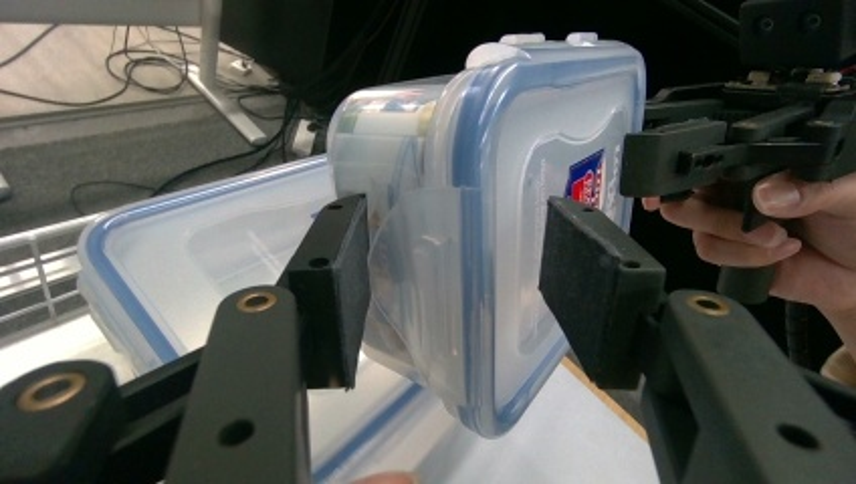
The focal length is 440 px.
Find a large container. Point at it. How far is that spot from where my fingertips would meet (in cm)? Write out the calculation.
Where the fingertips would meet: pixel (447, 223), depth: about 10.8 cm
Large container: pixel (459, 146), depth: about 9.5 cm
Forward = object depth - fingertip depth = 9.5 - 10.8 = -1.3 cm
Right of the fingertips: about 0.2 cm
Down from the fingertips: about -1.6 cm
Total distance = sqrt(forward^2 + right^2 + down^2) = sqrt((-1.3)^2 + 0.2^2 + (-1.6)^2) = 2.1 cm
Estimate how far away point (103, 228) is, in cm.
15.4
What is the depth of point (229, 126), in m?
1.706
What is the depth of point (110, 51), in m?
1.734
